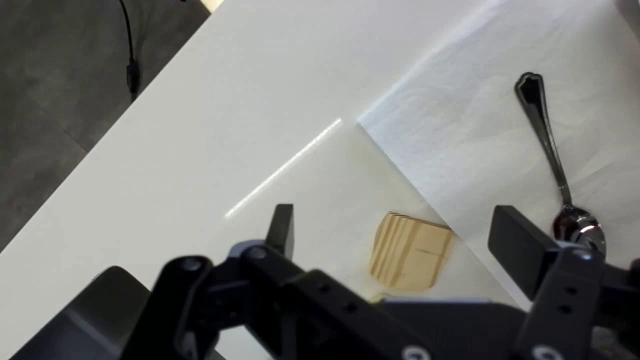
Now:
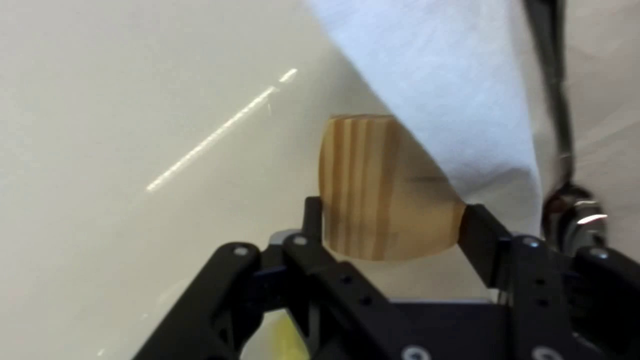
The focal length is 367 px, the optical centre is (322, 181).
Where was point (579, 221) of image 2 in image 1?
[580, 231]
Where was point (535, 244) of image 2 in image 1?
on the gripper
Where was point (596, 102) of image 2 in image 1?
[579, 153]
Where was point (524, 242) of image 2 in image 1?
on the gripper
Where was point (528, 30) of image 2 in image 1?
[524, 114]
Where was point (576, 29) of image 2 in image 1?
[555, 111]
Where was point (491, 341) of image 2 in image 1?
on the gripper
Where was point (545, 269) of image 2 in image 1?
on the gripper
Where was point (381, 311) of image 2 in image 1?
on the gripper
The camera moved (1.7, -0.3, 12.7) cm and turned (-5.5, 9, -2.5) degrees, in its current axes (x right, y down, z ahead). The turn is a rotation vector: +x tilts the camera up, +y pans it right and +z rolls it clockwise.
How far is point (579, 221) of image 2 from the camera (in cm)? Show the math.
In image 1: (580, 231)
Lens distortion: small
With the camera's turn undone = (580, 231) rotated by (5.5, -9, 2.5) degrees = (499, 202)
Shift in x = 499 - 579 = -80 px
Pixels from centre = 499 - 322 = 177 px
Depth = (focal length * move right - pixels from centre * move ahead) / shift = (367 * 1.7 - 177 * 12.7) / (-80) = (623.9 - 2247.9) / (-80) = -1624 / (-80) = 20.3 cm
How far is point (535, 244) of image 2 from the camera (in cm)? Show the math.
In image 1: it moves with the camera, so can't triangulate
Depth ≈ 12.1 cm
